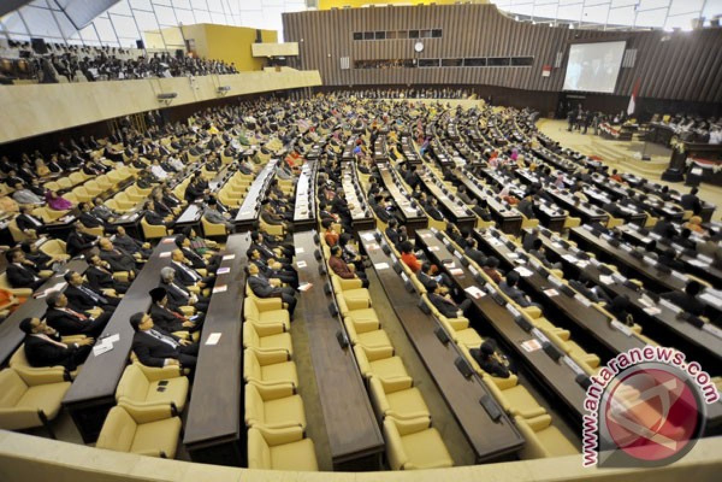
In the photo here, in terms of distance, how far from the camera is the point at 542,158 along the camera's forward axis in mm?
14617

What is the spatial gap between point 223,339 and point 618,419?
165 inches

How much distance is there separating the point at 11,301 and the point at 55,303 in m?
1.43

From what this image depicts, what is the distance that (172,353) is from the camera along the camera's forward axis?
4.34 metres

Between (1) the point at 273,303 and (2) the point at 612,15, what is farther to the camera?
(2) the point at 612,15

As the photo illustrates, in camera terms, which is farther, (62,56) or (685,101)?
(685,101)

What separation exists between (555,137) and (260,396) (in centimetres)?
2268

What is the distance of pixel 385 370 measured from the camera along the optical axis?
4.35m

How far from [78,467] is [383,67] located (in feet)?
112

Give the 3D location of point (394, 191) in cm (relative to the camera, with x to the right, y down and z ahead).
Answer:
(93, -137, 1021)

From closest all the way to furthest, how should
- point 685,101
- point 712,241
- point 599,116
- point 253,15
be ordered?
point 712,241 < point 685,101 < point 599,116 < point 253,15

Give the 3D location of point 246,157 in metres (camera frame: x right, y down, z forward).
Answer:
(-4.48, -3.26, 14.32)

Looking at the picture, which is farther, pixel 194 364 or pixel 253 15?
pixel 253 15

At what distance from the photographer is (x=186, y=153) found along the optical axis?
14180 mm

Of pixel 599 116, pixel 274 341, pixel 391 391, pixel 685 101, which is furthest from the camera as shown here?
pixel 599 116

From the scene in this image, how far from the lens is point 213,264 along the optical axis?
21.1 feet

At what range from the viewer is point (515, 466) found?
8.21 ft

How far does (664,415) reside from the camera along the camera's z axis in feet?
11.0

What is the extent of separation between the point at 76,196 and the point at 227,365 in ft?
27.9

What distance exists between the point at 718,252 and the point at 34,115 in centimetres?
1510

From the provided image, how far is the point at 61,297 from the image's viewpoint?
4.73 meters

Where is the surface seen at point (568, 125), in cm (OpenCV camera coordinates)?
(1372, -767, 2425)

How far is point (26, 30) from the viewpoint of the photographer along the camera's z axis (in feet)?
42.3
